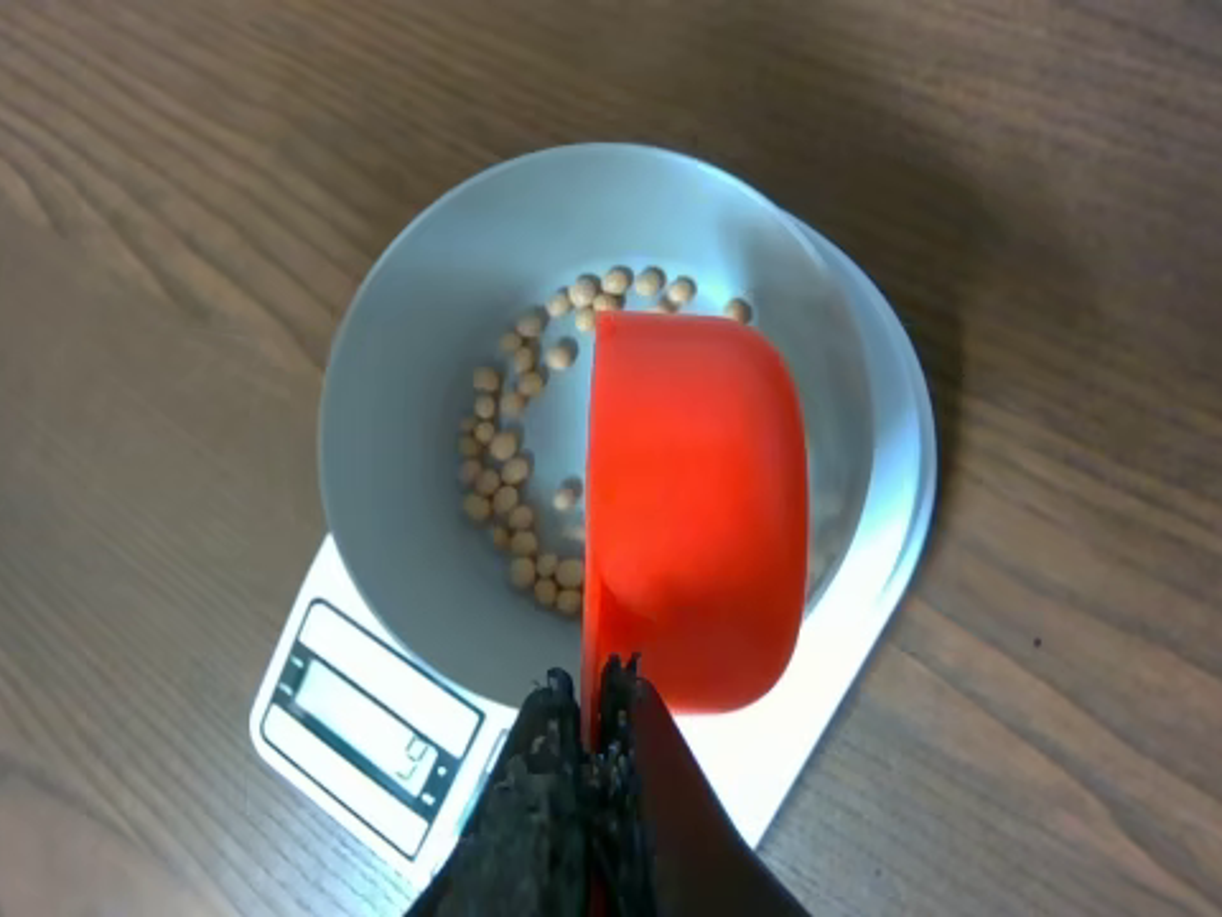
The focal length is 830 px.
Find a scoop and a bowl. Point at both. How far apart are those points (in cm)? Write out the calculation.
Scoop: pixel (696, 447), depth: about 10.8 cm
Bowl: pixel (584, 207), depth: about 18.9 cm
Offset in the image plane: about 5.7 cm
Depth offset = 18.9 - 10.8 = 8.1 cm
Total distance = sqrt(offset in the image plane^2 + depth offset^2) = sqrt(5.7^2 + 8.1^2) = 9.9 cm
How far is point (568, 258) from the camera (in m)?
0.210
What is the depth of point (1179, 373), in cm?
20.6
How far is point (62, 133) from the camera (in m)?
0.343
